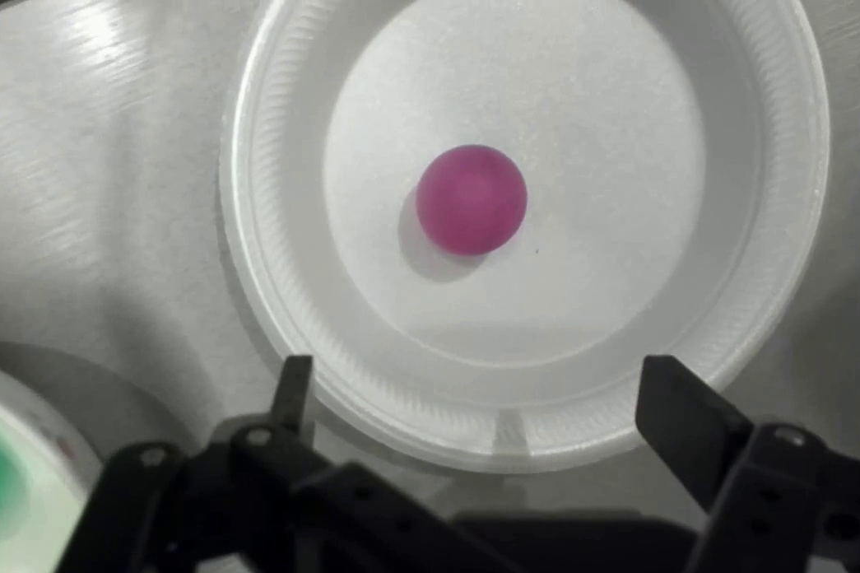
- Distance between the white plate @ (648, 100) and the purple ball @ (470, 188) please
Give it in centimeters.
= 9.1
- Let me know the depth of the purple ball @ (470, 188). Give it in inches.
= 8.0
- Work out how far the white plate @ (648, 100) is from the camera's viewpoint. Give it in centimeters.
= 23.5
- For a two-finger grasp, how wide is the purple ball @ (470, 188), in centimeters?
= 3.7
